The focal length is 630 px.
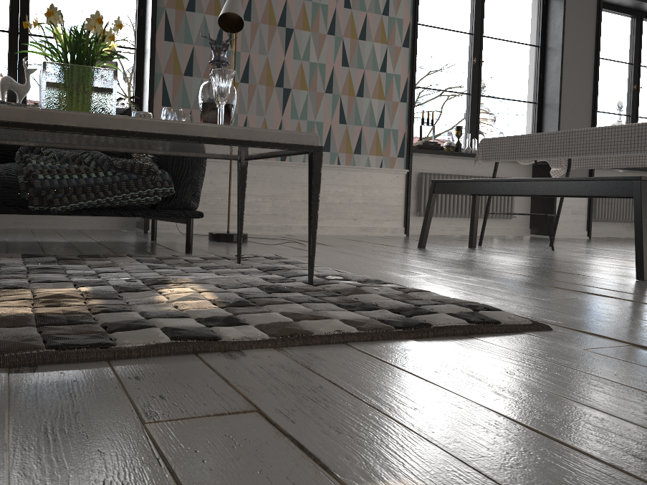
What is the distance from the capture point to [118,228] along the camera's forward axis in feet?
15.9

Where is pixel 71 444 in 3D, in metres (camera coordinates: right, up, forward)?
(-0.29, -0.23, 0.74)

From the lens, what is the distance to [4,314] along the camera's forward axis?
1338 mm

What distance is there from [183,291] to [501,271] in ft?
5.54

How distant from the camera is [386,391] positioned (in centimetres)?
100

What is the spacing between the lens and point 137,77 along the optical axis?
475 centimetres

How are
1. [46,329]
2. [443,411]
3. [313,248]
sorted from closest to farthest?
[443,411] → [46,329] → [313,248]

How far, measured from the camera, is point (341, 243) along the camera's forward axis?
434cm

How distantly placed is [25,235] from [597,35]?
230 inches

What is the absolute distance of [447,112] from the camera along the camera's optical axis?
4374 cm

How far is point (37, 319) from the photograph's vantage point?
132 cm

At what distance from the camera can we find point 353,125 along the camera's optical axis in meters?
5.41

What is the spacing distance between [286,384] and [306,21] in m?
4.60

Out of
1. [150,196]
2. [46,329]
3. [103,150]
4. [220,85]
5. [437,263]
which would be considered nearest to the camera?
[46,329]

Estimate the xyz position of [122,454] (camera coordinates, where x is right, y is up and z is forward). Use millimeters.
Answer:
(-226, -239, 722)

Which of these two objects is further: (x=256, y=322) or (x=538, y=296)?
(x=538, y=296)

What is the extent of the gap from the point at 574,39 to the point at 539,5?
1.64 feet

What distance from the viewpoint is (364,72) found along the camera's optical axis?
17.8 ft

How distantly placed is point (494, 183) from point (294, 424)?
305cm

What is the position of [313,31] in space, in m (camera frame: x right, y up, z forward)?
(-0.08, 1.74, 5.17)

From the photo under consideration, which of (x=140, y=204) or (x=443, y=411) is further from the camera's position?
(x=140, y=204)

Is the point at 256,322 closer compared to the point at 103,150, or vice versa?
the point at 256,322

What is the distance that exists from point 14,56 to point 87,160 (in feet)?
6.58
